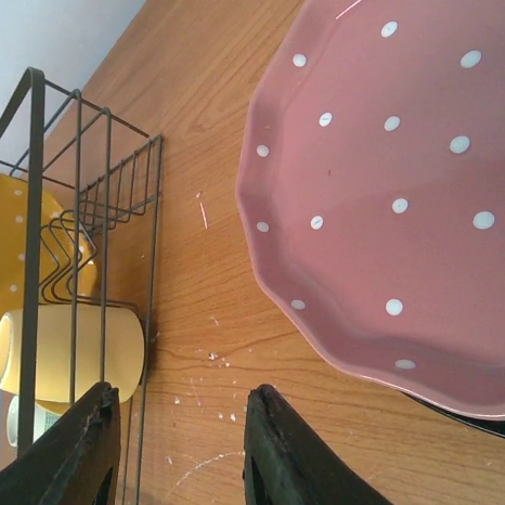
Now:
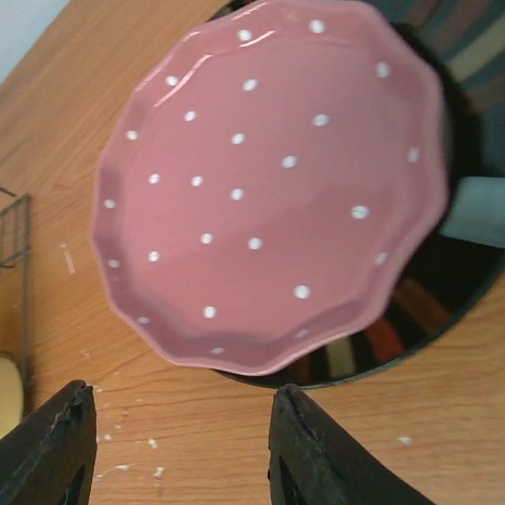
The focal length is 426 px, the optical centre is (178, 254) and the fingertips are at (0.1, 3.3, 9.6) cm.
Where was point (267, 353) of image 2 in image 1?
[491, 388]
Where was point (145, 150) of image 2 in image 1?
[316, 80]
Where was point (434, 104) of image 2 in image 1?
out of view
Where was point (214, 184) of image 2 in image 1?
[420, 129]
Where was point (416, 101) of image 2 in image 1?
out of view
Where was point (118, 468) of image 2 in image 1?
[241, 454]
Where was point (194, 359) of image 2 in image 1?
[367, 369]
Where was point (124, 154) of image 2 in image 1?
[285, 86]
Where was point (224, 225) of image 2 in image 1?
[433, 189]
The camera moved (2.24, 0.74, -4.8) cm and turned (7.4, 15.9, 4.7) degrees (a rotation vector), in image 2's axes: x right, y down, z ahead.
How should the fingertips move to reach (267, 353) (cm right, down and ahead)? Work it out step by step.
Match in image 1: (491, 388)
Lens distortion: small
With the camera's turn undone = (491, 388) rotated by (-7.4, -15.9, -4.7) degrees = (356, 407)
Parallax in x = 356 - 267 = 89 px
Pixels from centre = 356 - 178 = 178 px
Depth = (focal length * move right - pixels from centre * move ahead) / parallax = (426 * 2.24 - 178 * (-4.8)) / 89 = (954.24 - (-854.4)) / 89 = 1808.64 / 89 = 20.3 cm
Right of the camera = (x - centre x) * depth / focal length = (267 - 178) * 20.3 / 426 = 4.2 cm
Down from the camera = (y - centre y) * depth / focal length = (353 - 254) * 20.3 / 426 = 4.7 cm
From the fingertips = (right, down, depth) - fingertips = (4.2, 4.7, 20.3) - (0.1, 3.3, 9.6) = (4.1, 1.4, 10.7) cm
Between the fingers? no
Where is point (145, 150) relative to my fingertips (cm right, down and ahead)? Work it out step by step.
Match in image 1: (316, 80)
Lens distortion: small
With the camera's turn undone = (316, 80) rotated by (-7.4, -15.9, -4.7) degrees = (179, 142)
Parallax in x = 179 - 145 = 34 px
Pixels from centre = 179 - 178 = 1 px
Depth = (focal length * move right - pixels from centre * move ahead) / parallax = (426 * 2.24 - 1 * (-4.8)) / 34 = (954.24 - (-4.8)) / 34 = 959.04 / 34 = 28.2 cm
Right of the camera = (x - centre x) * depth / focal length = (145 - 178) * 28.2 / 426 = -2.2 cm
Down from the camera = (y - centre y) * depth / focal length = (150 - 254) * 28.2 / 426 = -6.9 cm
From the fingertips = (right, down, depth) - fingertips = (-2.2, -6.9, 28.2) - (0.1, 3.3, 9.6) = (-2.3, -10.2, 18.6) cm
Between the fingers? no
